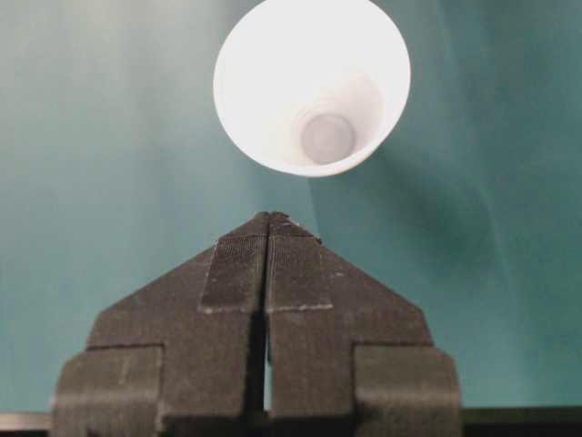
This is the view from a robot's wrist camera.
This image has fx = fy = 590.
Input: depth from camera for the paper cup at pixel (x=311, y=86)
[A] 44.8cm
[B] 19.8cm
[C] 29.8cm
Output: C
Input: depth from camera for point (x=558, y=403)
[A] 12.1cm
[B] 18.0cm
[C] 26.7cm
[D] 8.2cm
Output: C
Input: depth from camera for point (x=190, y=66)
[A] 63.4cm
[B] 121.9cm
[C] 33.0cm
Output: C
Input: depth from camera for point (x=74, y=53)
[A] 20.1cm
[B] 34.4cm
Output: B
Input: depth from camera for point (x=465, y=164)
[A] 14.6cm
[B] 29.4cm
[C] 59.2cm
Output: B
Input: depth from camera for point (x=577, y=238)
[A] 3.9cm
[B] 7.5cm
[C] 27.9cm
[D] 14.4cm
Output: C
